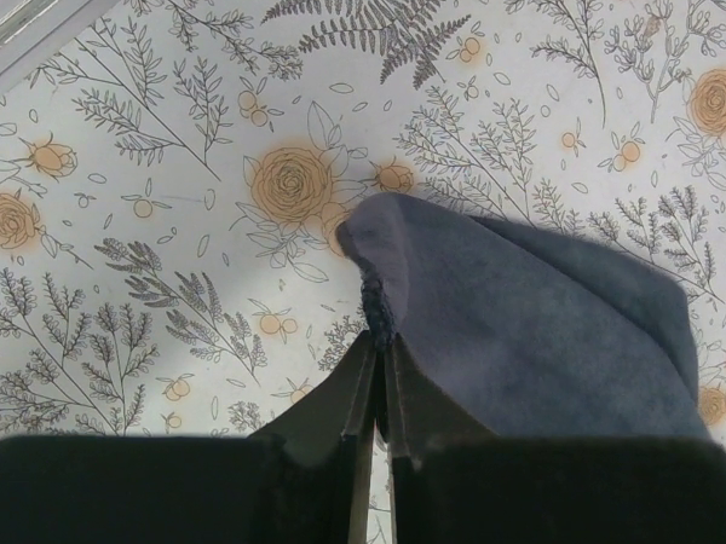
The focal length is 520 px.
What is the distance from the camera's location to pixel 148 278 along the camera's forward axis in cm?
27.8

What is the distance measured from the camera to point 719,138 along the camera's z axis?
1.026 ft

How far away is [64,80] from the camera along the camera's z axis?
0.257 meters

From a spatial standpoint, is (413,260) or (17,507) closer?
(17,507)

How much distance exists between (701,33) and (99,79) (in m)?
0.337

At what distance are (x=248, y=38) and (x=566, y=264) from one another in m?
0.214

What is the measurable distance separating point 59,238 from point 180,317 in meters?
0.070

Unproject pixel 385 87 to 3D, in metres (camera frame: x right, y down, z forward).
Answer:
(0.012, -0.099, 0.278)

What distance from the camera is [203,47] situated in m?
0.263

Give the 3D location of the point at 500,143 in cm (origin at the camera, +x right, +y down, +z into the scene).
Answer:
(7.8, -7.3, 29.3)

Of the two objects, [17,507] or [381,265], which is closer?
[17,507]

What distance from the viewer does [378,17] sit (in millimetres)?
271

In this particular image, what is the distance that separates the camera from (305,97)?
273mm

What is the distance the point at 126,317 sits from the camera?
11.02 inches

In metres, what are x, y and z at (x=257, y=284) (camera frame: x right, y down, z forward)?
(-0.057, 0.007, 0.287)

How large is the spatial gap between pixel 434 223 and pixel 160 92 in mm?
155

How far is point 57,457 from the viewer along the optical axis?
34 millimetres

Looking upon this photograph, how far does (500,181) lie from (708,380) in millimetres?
208

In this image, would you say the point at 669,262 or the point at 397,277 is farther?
the point at 669,262

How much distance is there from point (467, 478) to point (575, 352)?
29.9cm

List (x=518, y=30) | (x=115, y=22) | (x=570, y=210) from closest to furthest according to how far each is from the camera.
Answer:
1. (x=115, y=22)
2. (x=518, y=30)
3. (x=570, y=210)

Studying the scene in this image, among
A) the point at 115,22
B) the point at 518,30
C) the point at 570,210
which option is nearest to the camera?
the point at 115,22

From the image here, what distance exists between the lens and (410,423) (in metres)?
0.082
